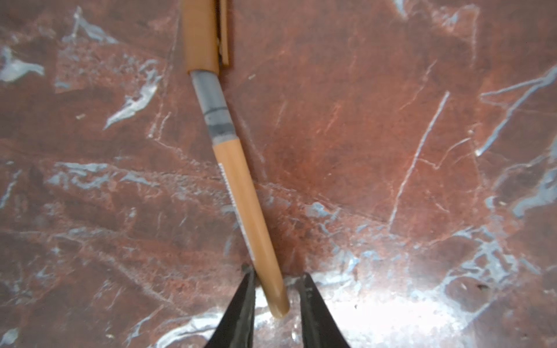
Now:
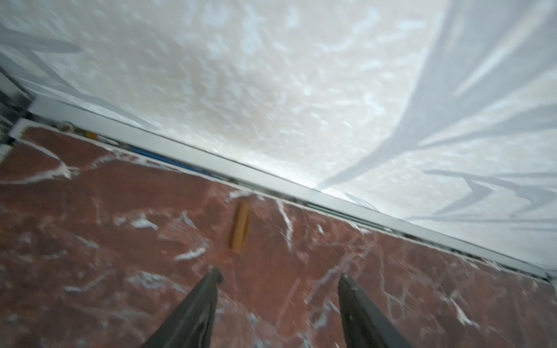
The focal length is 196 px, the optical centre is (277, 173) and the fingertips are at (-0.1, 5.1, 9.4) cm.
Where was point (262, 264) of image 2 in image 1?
[316, 83]
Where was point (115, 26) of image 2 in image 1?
out of view
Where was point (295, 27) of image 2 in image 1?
out of view
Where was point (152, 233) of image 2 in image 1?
[42, 85]
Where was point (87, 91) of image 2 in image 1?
out of view
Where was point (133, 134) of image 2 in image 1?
out of view
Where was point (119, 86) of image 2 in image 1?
out of view
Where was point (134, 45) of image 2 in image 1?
out of view
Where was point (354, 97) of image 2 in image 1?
out of view
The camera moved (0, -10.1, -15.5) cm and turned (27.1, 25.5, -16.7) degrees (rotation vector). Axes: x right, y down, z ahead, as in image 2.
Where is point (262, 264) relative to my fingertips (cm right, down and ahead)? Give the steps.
Same point in image 1: (316, 83)
Lens distortion: small, but non-square pixels can throw off triangulation
Estimated depth ≈ 24.6 cm
Right of the camera ≈ -1.9 cm
Down from the camera ≈ 10.8 cm
From the fingertips = (right, down, depth) − fingertips = (-1.9, 10.8, 24.6) − (-0.1, 5.1, 9.4) = (-1.8, 5.7, 15.2) cm
Is that point where the fingertips would close? no
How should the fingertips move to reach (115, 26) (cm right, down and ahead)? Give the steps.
Same point in image 1: out of view, so can't triangulate
Estimated depth ≈ 13.0 cm
Right of the camera ≈ -10.8 cm
Down from the camera ≈ -9.1 cm
From the fingertips = (right, down, depth) − fingertips = (-10.8, -9.1, 13.0) − (-0.1, 5.1, 9.4) = (-10.7, -14.2, 3.6) cm
Is that point where the fingertips would close? no
